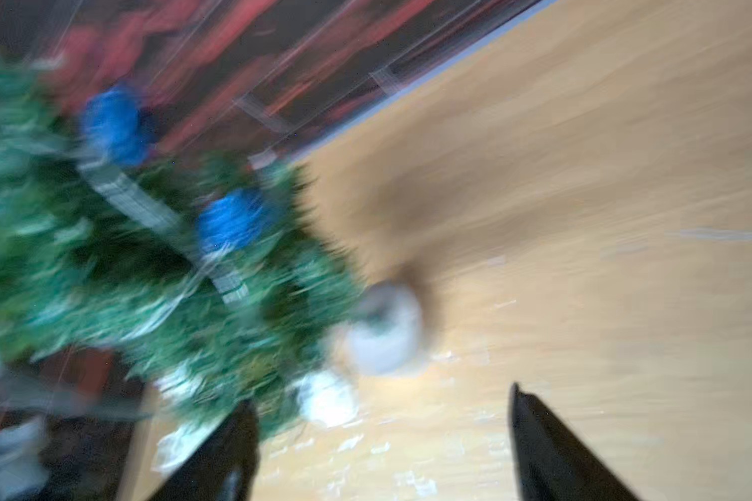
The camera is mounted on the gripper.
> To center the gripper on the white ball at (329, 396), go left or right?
Left
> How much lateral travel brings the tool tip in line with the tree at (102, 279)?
Left: 0.13 meters
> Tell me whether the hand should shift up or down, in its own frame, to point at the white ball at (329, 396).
Down
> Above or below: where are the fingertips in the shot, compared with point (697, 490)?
Above
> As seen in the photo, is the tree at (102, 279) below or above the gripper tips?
Above
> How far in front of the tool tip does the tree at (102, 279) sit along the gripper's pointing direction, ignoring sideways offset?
0.07 meters
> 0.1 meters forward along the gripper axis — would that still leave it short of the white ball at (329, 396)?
No
